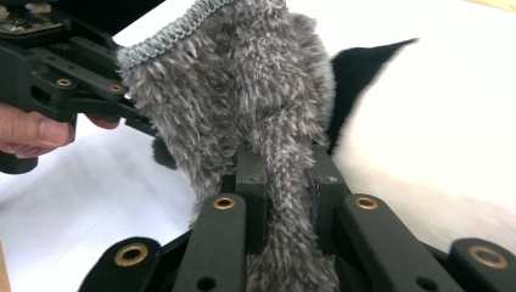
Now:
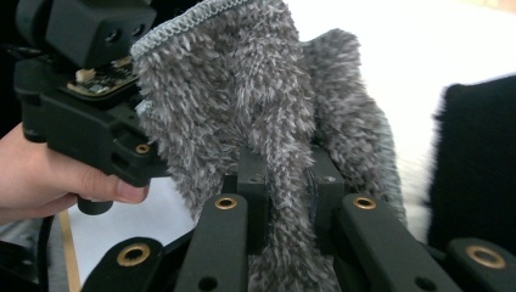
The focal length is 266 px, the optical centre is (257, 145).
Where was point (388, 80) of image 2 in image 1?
hidden
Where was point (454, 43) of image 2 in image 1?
[371, 17]
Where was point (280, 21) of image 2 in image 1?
moved
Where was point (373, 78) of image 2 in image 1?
hidden
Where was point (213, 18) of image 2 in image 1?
moved
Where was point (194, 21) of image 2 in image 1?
moved
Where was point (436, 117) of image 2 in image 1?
hidden
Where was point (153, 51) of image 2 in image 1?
moved
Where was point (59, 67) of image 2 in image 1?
out of view
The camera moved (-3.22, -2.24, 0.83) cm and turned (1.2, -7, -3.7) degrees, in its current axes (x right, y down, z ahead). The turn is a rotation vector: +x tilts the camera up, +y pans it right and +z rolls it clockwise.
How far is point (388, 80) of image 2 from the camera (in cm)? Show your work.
Match in image 1: hidden, so can't triangulate
Depth: about 27.2 cm
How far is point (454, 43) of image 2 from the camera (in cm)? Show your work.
Match in image 1: (371, 17)
Lens distortion: small
With the camera's turn undone = (371, 17) rotated by (-1.2, 7, 3.7) degrees = (419, 25)
Disparity in x = 419 - 454 = -35 px
Pixels from centre = 419 - 257 = 162 px
Depth = (focal length * move right - pixels from centre * move ahead) / disparity = (266 * (-3.22) - 162 * 0.83) / (-35) = (-856.52 - 134.46) / (-35) = -990.98 / (-35) = 28.3 cm
